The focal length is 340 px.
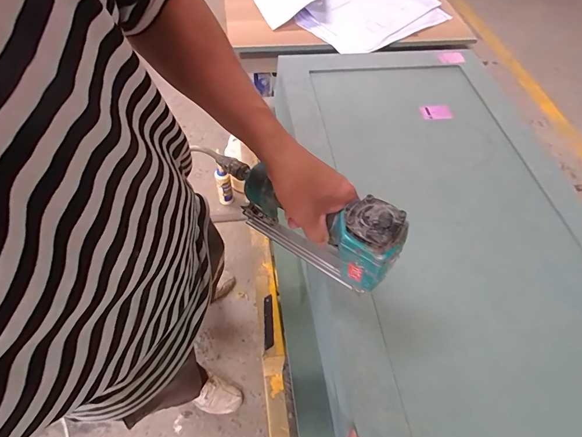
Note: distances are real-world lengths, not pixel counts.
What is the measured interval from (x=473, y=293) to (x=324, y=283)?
21.4cm

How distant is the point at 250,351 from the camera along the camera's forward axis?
3.842ft

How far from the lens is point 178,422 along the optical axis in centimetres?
103.9

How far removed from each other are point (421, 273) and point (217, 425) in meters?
0.872

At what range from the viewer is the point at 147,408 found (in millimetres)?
454

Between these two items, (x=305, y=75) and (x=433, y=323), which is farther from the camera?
(x=305, y=75)

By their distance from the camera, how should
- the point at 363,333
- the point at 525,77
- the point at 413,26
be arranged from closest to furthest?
the point at 363,333 < the point at 413,26 < the point at 525,77

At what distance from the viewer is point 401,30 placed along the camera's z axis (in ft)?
3.482

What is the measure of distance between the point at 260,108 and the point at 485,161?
19.89 inches

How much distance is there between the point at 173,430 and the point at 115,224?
1.046m

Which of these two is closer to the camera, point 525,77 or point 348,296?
point 348,296

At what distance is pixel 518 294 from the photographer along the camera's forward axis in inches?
19.97

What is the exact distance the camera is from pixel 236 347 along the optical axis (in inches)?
46.23

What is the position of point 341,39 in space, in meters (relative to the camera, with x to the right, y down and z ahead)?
(0.148, -0.521, 1.016)

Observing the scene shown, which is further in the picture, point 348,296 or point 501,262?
point 501,262

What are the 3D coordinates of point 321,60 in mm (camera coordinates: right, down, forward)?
(69, -360, 794)

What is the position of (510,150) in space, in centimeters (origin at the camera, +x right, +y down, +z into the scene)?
(42.5, -13.2, 68.0)

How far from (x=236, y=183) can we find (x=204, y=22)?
119.2 centimetres

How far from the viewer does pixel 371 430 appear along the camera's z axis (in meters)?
0.396

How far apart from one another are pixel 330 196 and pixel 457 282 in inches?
11.01

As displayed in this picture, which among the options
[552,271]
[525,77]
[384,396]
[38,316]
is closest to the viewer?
[38,316]

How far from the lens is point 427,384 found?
1.415 feet

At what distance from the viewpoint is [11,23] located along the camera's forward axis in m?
0.138
